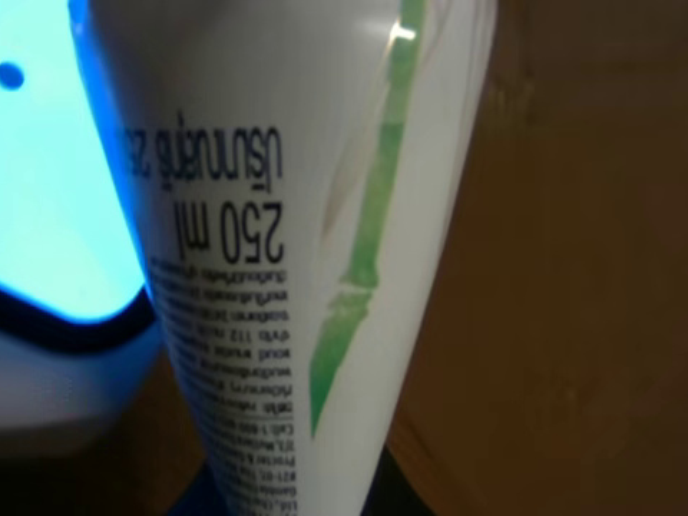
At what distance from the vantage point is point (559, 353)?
0.25 metres

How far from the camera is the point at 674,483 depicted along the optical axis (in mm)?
309

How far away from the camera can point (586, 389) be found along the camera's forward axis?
0.26 metres

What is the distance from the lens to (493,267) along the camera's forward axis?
21.6 centimetres

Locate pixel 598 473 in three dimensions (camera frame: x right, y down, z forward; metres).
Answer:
(0.166, 0.142, 0.320)

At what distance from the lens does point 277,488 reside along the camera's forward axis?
0.203ft

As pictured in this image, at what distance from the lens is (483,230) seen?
0.20 metres

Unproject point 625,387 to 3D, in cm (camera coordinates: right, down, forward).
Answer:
(14.6, 6.8, 25.6)

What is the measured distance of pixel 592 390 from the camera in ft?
0.86

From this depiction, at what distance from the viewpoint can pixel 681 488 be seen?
0.31m

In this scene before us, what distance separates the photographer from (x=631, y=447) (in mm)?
293
